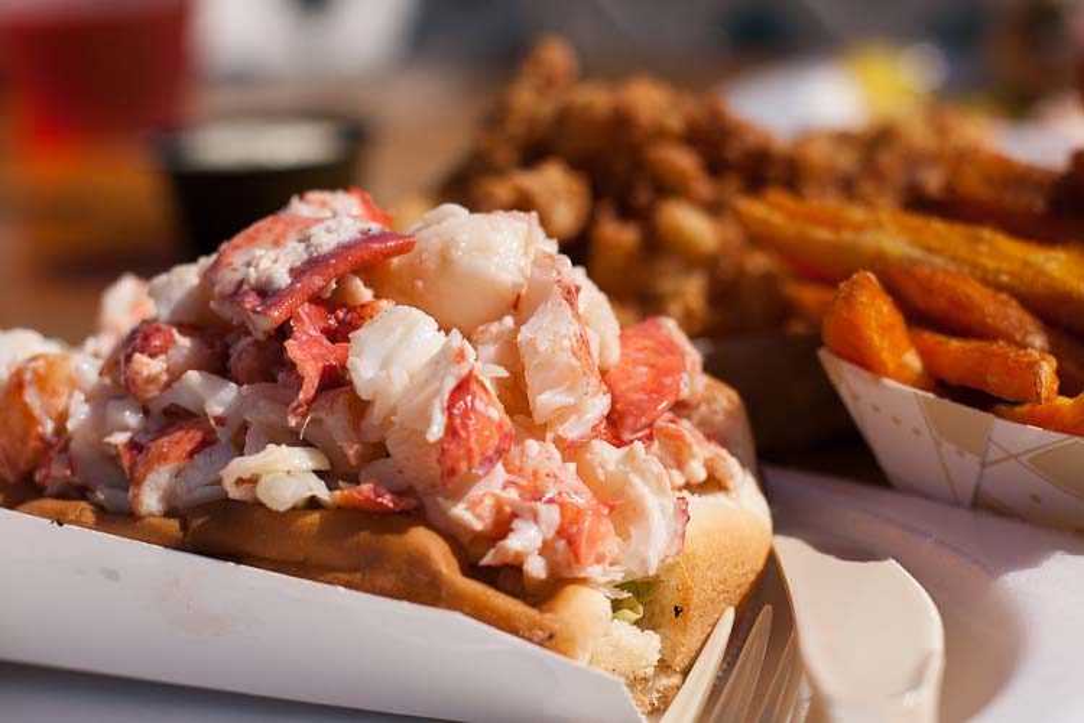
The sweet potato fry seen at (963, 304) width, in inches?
0.4 in
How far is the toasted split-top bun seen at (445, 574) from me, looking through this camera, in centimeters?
27.8 cm
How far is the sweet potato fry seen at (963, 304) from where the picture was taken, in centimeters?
33.4 cm
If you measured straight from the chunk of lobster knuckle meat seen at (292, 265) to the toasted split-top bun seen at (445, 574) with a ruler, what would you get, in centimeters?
6.3 cm
